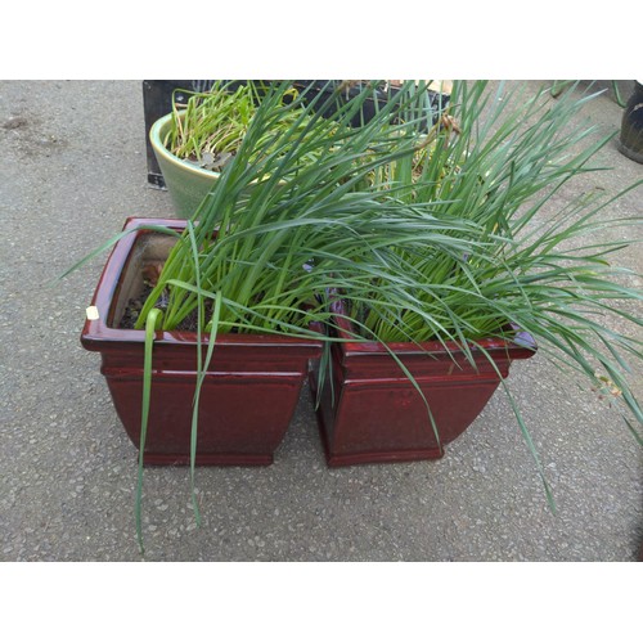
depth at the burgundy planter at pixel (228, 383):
3.7 feet
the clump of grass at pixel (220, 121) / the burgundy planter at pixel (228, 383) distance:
2.1 feet
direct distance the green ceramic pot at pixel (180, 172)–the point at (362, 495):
2.1 feet
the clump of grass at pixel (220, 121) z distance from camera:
5.2 feet
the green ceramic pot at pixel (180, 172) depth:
4.9 feet
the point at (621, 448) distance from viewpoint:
4.7 feet
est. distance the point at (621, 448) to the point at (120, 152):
4.2 feet
